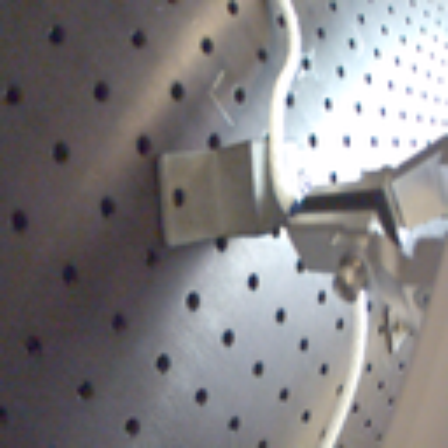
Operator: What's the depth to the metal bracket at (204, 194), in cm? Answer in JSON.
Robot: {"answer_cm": 16.2}
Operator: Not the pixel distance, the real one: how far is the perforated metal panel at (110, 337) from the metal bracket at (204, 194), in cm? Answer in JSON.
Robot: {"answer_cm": 6.2}
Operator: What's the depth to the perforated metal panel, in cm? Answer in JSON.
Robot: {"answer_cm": 13.9}
